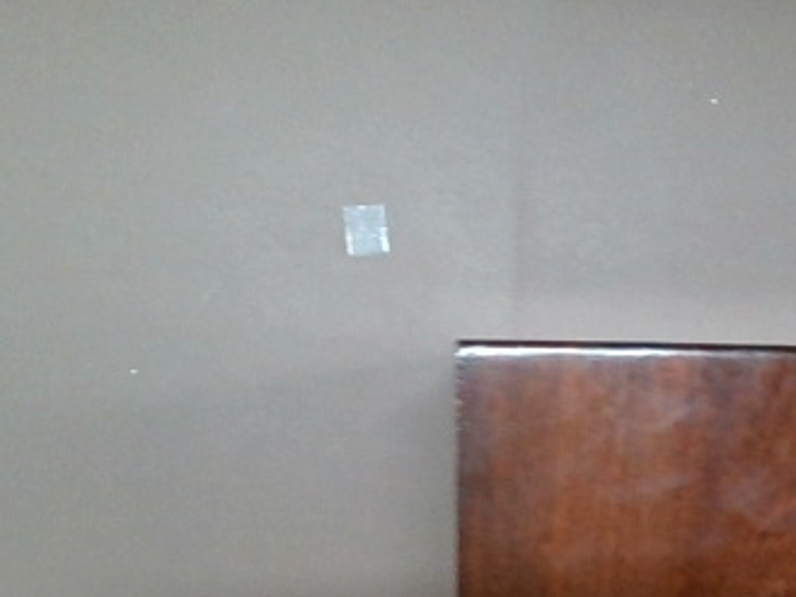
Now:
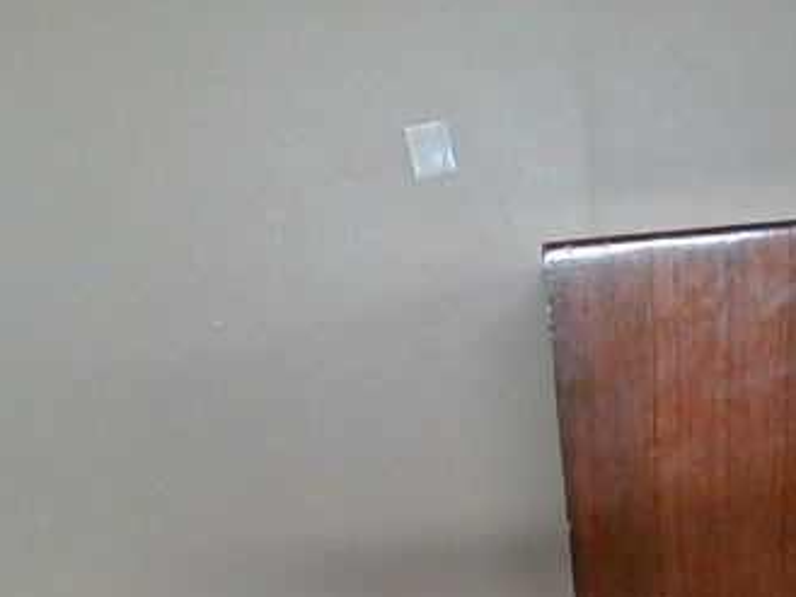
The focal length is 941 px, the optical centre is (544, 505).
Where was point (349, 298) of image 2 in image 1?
[271, 363]
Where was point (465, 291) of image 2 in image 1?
[386, 368]
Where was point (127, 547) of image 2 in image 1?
[12, 588]
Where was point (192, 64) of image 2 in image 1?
[139, 121]
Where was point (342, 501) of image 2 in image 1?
[242, 561]
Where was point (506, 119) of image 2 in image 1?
[442, 210]
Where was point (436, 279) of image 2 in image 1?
[359, 353]
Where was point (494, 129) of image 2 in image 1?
[430, 218]
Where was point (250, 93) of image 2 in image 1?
[194, 155]
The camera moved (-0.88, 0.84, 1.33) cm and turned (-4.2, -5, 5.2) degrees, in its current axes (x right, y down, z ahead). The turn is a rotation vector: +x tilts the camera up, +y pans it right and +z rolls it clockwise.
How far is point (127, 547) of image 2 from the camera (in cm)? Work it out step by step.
Match in image 1: (12, 588)
Lens distortion: small
Without the rotation = (12, 588) rotated by (4.2, 5, -5.2) degrees = (124, 559)
Parallax in y = 559 - 547 = 12 px
Pixels from centre = 559 - 505 = 54 px
Depth = (focal length × move down - pixels from centre × move ahead) / parallax = (941 × 0.84 - 54 × 1.33) / 12 = (790.44 - 71.82) / 12 = 718.62 / 12 = 59.9 cm
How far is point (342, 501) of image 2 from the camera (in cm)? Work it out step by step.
Match in image 1: (242, 561)
Lens distortion: small
Without the rotation = (242, 561) rotated by (4.2, 5, -5.2) degrees = (334, 514)
Parallax in y = 514 - 501 = 13 px
Pixels from centre = 514 - 505 = 9 px
Depth = (focal length × move down - pixels from centre × move ahead) / parallax = (941 × 0.84 - 9 × 1.33) / 13 = (790.44 - 11.97) / 13 = 778.47 / 13 = 59.9 cm
